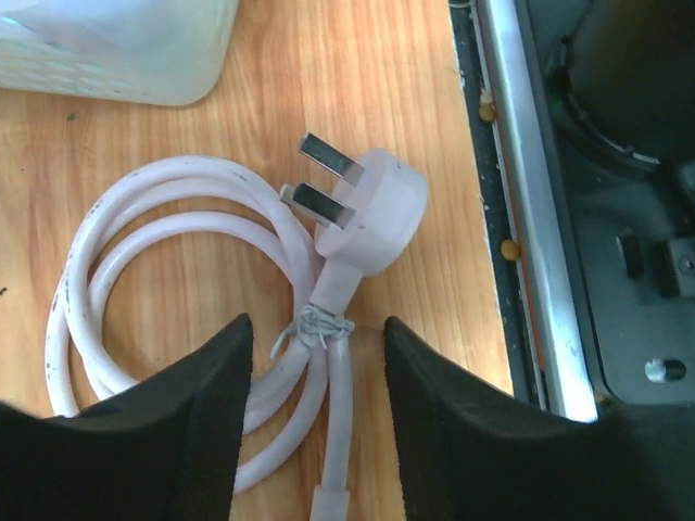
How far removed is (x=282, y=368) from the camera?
0.14 m

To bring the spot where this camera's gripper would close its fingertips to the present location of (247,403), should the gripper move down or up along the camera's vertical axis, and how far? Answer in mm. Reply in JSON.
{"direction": "down", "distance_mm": 21}

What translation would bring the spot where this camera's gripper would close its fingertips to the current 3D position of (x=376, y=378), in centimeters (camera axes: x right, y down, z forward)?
(1.8, 1.8, 0.3)

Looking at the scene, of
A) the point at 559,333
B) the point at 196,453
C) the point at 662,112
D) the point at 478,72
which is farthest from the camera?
the point at 478,72

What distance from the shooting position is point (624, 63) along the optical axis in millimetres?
124

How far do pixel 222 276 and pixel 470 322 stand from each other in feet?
0.28

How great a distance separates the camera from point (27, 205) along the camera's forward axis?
0.568ft

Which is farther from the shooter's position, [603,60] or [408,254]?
[408,254]

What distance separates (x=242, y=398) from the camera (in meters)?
0.12

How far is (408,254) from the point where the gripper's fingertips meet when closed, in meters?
0.04

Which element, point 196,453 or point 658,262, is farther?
point 658,262

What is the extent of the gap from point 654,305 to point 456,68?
101 millimetres

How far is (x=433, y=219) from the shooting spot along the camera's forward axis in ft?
0.53

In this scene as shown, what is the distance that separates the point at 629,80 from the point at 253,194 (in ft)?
0.36

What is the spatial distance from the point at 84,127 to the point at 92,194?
29mm

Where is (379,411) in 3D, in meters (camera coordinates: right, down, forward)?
(0.010, 0.048, 0.150)

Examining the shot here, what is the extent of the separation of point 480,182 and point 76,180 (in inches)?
5.91

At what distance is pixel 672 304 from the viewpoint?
0.14 meters

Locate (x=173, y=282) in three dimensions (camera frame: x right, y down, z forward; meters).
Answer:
(-0.062, 0.008, 0.163)

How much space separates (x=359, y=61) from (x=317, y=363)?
110mm

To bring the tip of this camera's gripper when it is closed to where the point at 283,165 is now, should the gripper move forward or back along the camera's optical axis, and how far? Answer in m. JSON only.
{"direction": "forward", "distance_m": 0.020}

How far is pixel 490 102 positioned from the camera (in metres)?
0.17

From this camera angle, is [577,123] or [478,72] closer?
[577,123]

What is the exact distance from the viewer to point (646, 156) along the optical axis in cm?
14.4

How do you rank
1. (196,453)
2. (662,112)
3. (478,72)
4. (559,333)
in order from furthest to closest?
(478,72), (559,333), (662,112), (196,453)

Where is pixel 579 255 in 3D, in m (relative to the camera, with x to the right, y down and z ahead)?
(0.071, -0.001, 0.148)

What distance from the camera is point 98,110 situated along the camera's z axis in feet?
0.59
